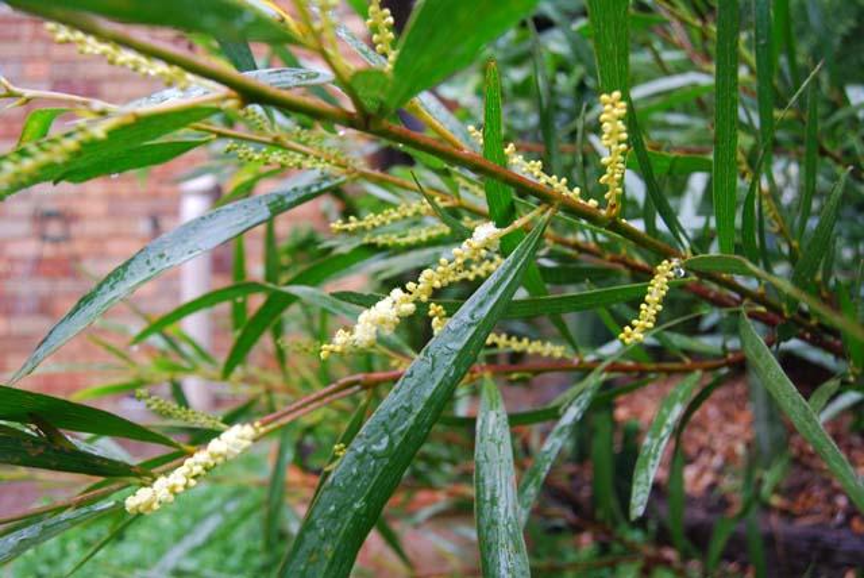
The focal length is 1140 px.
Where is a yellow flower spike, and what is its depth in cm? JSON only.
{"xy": [420, 291], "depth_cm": 31.6}
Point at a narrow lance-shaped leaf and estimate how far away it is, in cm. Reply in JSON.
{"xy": [172, 257], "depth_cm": 38.3}
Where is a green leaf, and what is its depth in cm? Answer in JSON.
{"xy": [536, 301], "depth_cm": 36.8}
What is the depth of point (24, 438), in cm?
34.9
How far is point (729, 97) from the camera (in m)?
0.359
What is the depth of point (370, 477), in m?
0.309
